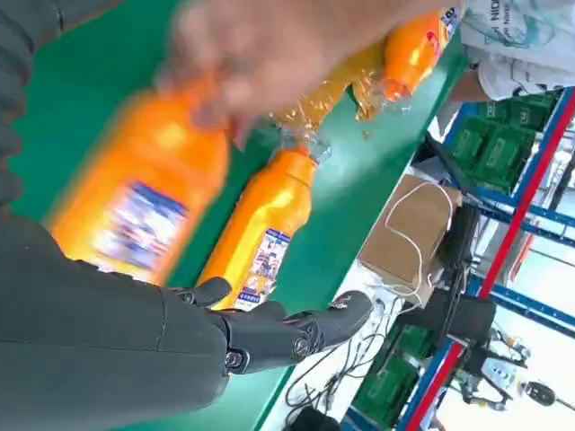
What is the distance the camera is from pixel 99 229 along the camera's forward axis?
0.893 feet

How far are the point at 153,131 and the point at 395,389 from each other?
2.959 meters

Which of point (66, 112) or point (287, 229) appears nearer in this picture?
point (66, 112)

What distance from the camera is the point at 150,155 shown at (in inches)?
11.02

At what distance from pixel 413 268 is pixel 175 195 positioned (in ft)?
1.916

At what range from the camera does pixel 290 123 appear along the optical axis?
461 millimetres

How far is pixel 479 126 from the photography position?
2.722m

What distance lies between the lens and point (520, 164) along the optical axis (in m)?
2.565

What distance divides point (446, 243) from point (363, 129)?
0.331m

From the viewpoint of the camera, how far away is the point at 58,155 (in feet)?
0.923

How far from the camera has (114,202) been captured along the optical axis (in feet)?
0.899

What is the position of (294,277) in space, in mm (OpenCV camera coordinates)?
(11, 103, 642)

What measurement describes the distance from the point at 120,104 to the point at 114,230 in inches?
3.97

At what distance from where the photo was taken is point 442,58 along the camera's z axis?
754 millimetres

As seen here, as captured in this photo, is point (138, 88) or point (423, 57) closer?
point (138, 88)

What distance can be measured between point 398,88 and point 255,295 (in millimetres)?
348

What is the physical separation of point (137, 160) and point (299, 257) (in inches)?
15.26

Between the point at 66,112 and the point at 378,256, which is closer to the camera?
the point at 66,112

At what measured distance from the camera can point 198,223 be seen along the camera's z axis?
41.9 cm

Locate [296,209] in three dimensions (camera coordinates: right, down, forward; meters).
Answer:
(0.009, -0.006, 0.432)

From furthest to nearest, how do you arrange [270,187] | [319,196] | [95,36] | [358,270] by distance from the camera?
1. [358,270]
2. [319,196]
3. [270,187]
4. [95,36]

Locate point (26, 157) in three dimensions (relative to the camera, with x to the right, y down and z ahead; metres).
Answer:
(-0.181, -0.040, 0.265)

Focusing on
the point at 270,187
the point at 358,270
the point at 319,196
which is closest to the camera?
the point at 270,187
